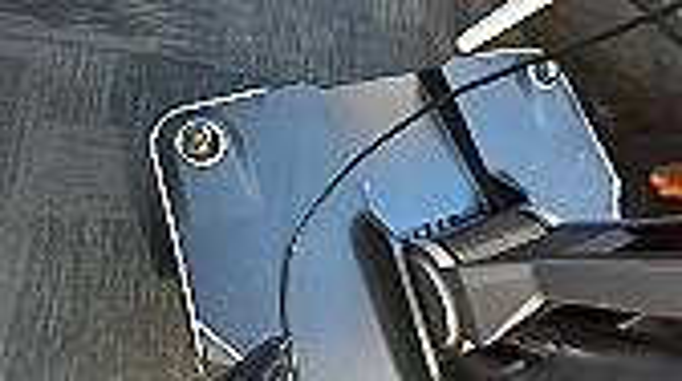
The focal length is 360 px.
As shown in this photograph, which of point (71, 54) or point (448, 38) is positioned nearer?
point (71, 54)

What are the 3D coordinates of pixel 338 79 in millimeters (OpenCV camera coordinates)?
(7, -268, 802)

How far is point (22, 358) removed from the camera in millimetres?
579

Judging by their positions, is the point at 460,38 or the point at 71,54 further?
the point at 460,38

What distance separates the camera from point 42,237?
0.601 meters

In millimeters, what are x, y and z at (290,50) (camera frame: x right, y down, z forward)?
(-97, -320, 775)

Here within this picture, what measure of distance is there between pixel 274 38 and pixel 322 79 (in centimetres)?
13.0

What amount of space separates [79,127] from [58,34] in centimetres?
17.2

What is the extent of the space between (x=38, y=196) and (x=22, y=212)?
0.035 metres

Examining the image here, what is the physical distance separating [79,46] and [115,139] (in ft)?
0.588

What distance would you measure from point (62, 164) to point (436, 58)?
81.2 cm

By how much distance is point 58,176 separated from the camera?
0.614 meters

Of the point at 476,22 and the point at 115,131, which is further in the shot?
the point at 476,22

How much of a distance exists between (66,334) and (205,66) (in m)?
0.532

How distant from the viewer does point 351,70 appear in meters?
0.813

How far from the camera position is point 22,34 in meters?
0.622

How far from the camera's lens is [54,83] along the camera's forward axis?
0.626 m

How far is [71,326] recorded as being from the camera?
604mm

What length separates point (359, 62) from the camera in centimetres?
82.1

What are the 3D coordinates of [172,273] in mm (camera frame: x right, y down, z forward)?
(-293, 131, 652)

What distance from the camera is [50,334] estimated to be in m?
0.594
